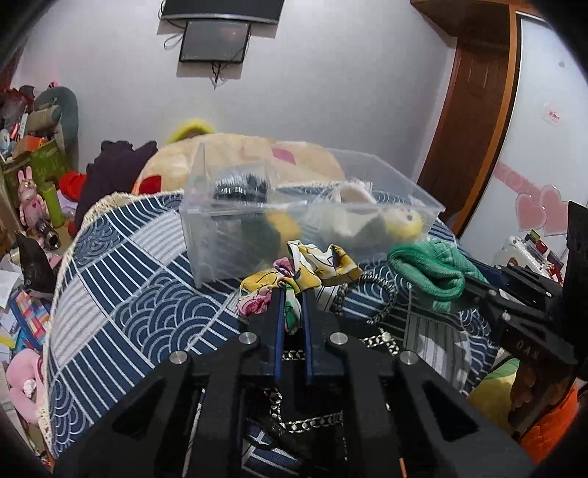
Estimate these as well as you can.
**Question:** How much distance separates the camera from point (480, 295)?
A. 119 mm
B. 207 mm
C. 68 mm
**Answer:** A. 119 mm

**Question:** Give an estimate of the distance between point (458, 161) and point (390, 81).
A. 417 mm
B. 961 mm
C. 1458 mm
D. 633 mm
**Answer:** B. 961 mm

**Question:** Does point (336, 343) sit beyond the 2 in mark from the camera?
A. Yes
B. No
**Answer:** A. Yes

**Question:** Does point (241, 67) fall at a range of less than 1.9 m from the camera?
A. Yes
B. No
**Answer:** A. Yes

